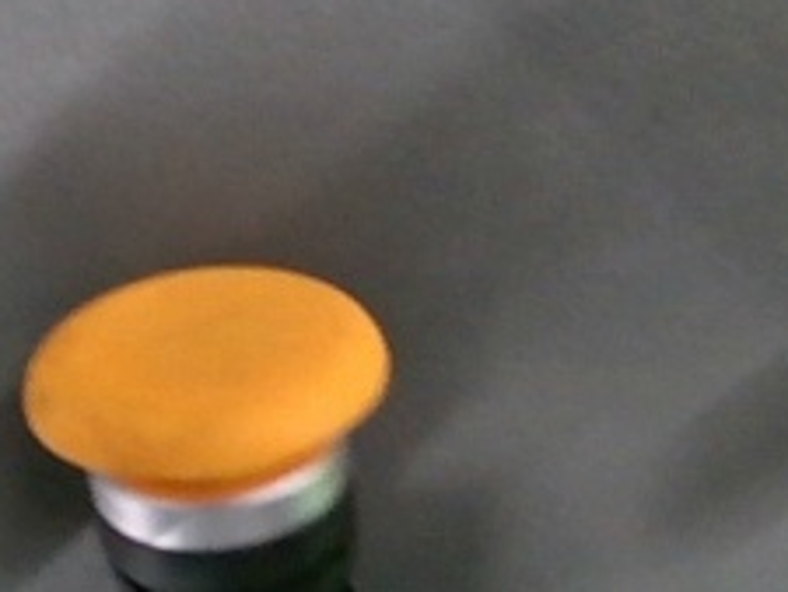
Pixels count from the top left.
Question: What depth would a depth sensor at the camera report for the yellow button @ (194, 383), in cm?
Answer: approx. 13.5 centimetres

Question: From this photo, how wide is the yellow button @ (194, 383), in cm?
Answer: approx. 3.7 centimetres

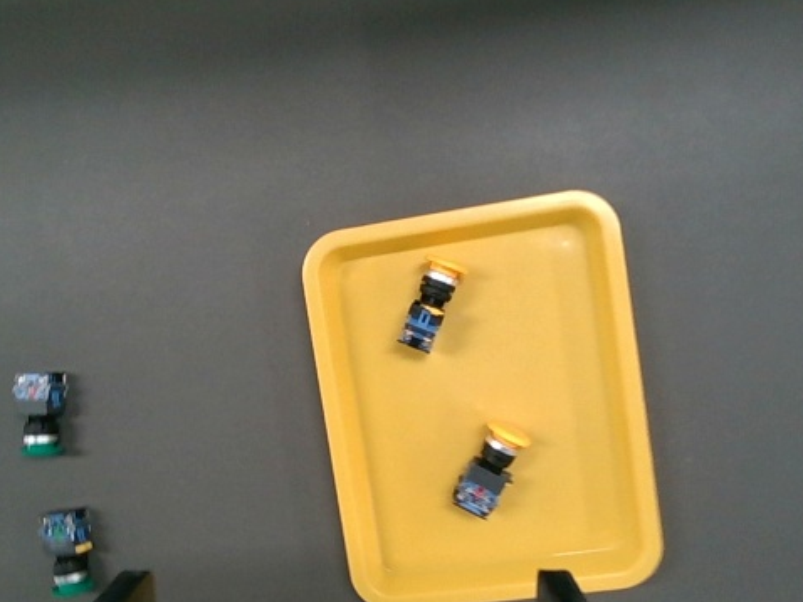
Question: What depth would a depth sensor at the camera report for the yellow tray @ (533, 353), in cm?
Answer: approx. 56.4 centimetres

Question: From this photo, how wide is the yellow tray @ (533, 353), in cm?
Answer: approx. 26.5 centimetres

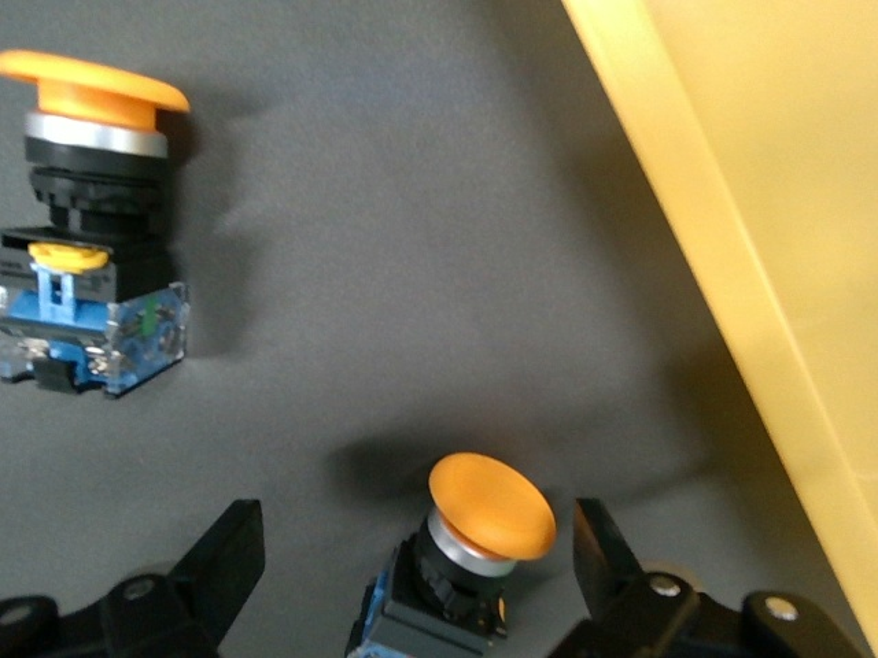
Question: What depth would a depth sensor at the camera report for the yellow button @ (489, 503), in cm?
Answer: approx. 14.4 centimetres

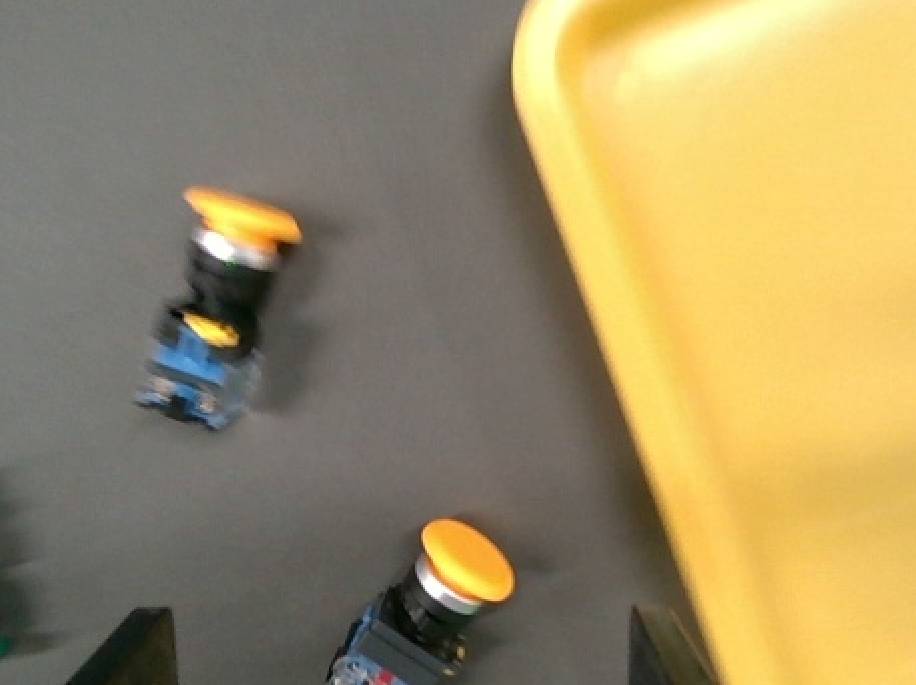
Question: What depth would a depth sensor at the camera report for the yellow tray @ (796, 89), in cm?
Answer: approx. 27.1 centimetres

